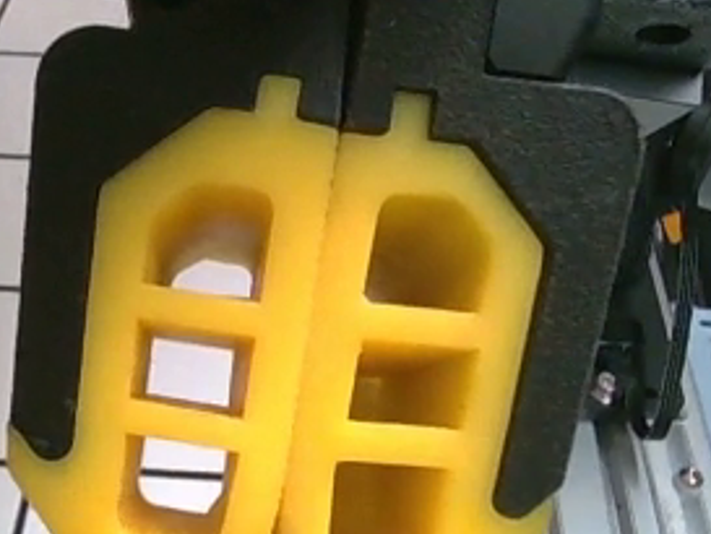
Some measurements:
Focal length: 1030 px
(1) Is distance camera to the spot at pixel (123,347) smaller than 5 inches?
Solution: Yes.
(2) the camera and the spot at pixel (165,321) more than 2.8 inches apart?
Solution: Yes.
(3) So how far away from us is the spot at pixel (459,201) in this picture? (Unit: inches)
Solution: 3.7
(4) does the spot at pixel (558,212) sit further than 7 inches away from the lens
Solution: No.
